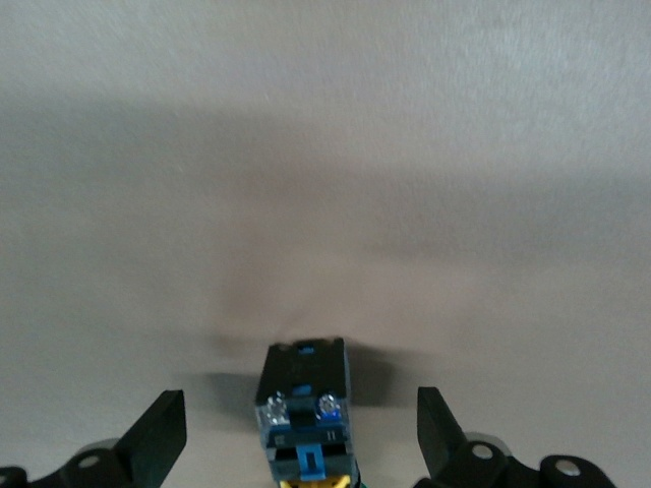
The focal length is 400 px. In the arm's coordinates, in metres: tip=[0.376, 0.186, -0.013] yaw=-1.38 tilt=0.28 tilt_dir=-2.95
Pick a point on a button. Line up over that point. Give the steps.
Button: at (305, 412)
Going straight down, the gripper lands at: (304, 397)
Error right in the picture ≈ 0.004 m
Error up in the picture ≈ 0.026 m (measured in the arm's xy plane; from this camera angle, the point appears below the landing spot)
Picture right, in the arm's axes = (cos(yaw), sin(yaw)) = (cos(-1.38), sin(-1.38)) = (0.190, -0.982)
Picture up, in the arm's axes = (-sin(yaw), cos(yaw)) = (0.982, 0.190)
Move = error right × picture right + error up × picture up = 0.004 × (0.190, -0.982) + 0.026 × (0.982, 0.190) = (0.026, 0.001) m
New position = tip + move = (0.376, 0.186) + (0.026, 0.001) = (0.402, 0.187) m
Length of the move = √(0.026² + 0.001²) = 0.026 m
Lined up already (within 0.02 m)? 0.026 ≥ 0.02, so no
